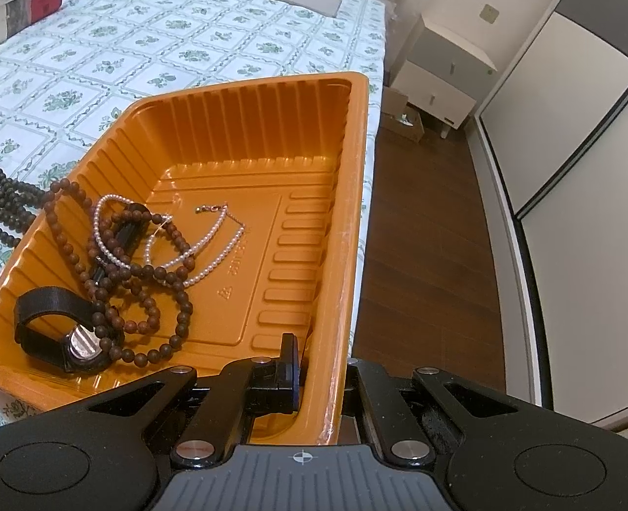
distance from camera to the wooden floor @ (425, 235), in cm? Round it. approximately 120 centimetres
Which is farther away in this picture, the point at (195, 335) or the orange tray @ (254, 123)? the orange tray @ (254, 123)
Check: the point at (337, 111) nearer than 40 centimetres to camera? yes
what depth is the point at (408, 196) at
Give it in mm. approximately 1297 millimetres
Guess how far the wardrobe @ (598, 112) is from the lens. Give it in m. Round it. approximately 0.90 metres
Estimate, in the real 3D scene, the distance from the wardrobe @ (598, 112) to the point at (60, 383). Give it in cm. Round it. approximately 144 centimetres
